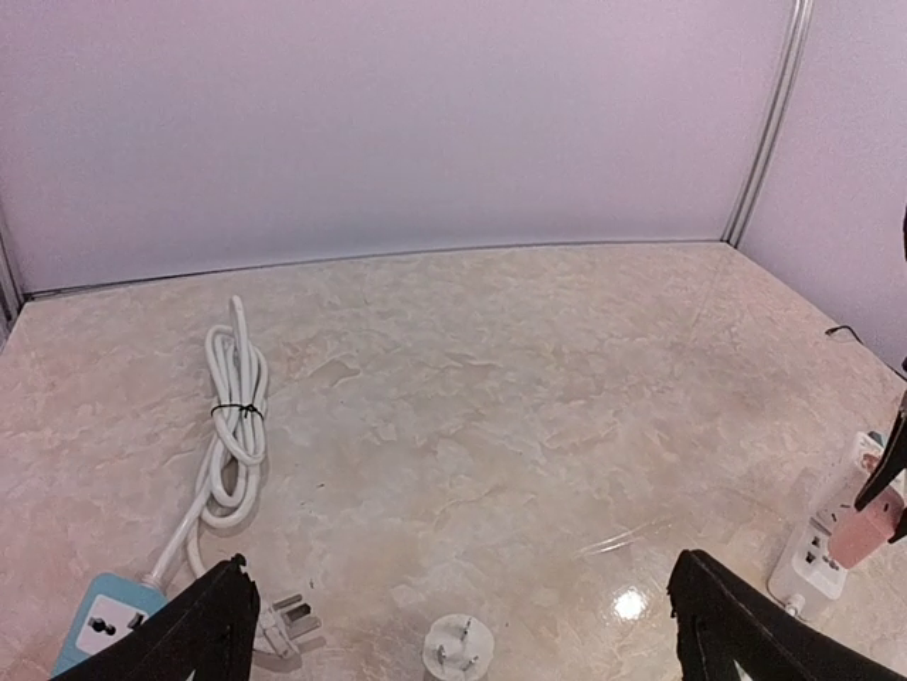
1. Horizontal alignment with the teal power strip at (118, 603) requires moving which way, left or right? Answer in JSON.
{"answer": "left"}
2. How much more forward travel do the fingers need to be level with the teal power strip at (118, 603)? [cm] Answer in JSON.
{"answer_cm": 5.1}
